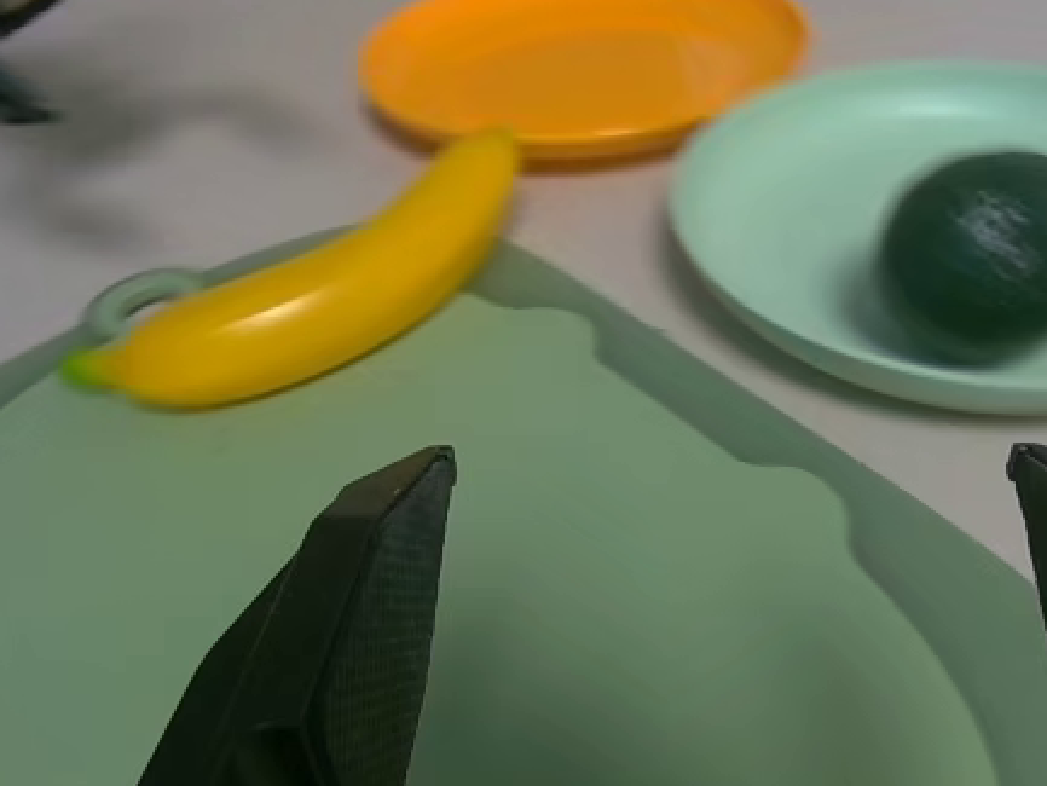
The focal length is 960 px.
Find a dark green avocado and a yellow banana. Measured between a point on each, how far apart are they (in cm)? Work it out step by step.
Dark green avocado: at (1002, 243), depth: about 23.9 cm
Yellow banana: at (293, 320), depth: about 26.1 cm
Offset across the image: about 18.7 cm
Depth offset = 26.1 - 23.9 = 2.2 cm
Total distance = sqrt(offset across the image^2 + depth offset^2) = sqrt(18.7^2 + 2.2^2) = 18.8 cm
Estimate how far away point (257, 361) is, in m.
0.258
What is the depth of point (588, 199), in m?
0.337
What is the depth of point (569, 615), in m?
0.210
